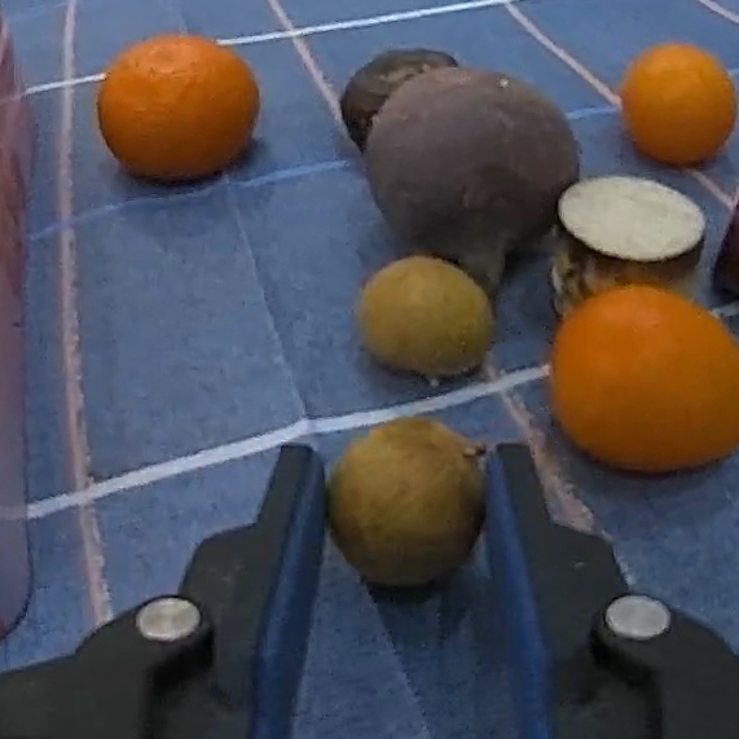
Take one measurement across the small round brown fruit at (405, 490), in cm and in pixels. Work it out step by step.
Physical span ≈ 2.7 cm
Edges: (405, 418), (405, 586)
Span in the image = 586 − 418 = 168 px
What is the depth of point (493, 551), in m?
0.104
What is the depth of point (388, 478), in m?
0.114
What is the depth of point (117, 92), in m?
0.203
